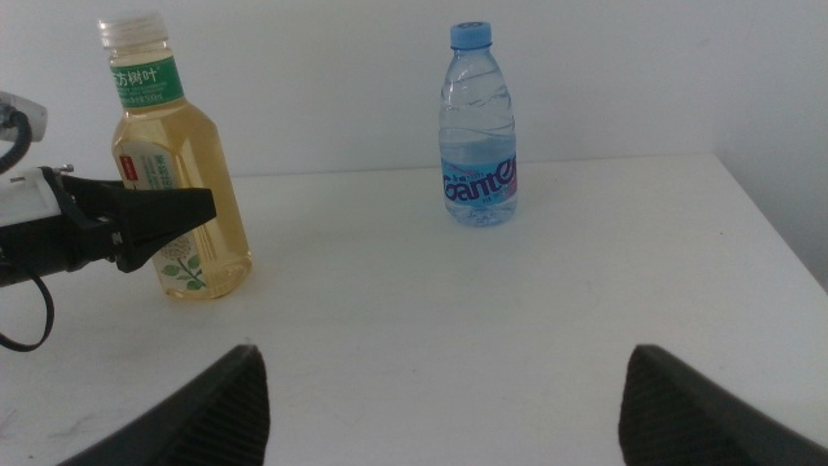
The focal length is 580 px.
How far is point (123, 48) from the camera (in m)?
0.374
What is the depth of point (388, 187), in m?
0.602
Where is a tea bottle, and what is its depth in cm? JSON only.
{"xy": [175, 183], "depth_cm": 39.9}
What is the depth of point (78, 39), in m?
0.617
